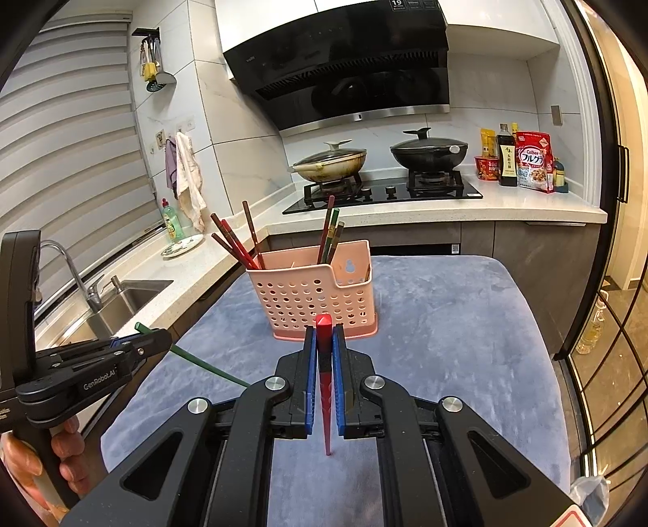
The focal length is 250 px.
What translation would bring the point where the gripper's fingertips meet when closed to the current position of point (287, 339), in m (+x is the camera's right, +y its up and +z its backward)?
(-0.068, -0.082, -0.300)

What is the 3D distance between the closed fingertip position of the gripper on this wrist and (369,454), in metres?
0.205

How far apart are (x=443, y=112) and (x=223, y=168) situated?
1.022 m

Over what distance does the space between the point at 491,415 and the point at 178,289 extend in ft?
2.288

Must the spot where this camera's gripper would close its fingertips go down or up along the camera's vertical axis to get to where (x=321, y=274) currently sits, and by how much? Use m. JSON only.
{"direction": "up", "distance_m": 0.034}

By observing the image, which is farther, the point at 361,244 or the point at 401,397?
the point at 361,244

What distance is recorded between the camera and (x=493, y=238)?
676 mm

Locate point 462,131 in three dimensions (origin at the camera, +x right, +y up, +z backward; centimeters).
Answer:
(68.3, 69.9, -97.1)

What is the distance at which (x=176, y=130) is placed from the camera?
790mm

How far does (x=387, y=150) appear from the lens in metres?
1.156

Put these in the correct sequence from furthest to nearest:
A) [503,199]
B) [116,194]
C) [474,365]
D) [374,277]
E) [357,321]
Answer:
[116,194]
[503,199]
[374,277]
[357,321]
[474,365]

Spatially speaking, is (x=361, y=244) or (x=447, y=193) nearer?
(x=361, y=244)

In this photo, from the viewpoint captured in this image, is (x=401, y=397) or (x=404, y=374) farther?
(x=404, y=374)

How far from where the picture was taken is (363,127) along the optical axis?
3.687 ft

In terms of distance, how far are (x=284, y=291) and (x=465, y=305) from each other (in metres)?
0.319

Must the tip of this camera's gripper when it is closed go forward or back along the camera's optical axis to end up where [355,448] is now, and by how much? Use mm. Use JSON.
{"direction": "forward", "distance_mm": 112}

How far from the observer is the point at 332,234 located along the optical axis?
311 mm

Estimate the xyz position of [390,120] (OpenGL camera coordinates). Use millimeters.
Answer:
(324, 760, -1064)

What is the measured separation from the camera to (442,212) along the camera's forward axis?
2.254 feet

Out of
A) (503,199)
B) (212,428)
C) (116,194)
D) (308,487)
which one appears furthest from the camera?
(116,194)

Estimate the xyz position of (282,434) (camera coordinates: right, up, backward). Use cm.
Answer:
(-1.3, -4.7, -6.2)

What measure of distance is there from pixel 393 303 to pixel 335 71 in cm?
98.5

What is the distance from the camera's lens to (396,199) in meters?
0.824

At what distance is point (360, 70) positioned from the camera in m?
0.817

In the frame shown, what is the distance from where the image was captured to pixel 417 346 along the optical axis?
1.173ft

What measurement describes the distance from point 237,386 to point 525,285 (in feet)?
3.115

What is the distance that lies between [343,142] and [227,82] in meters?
0.605
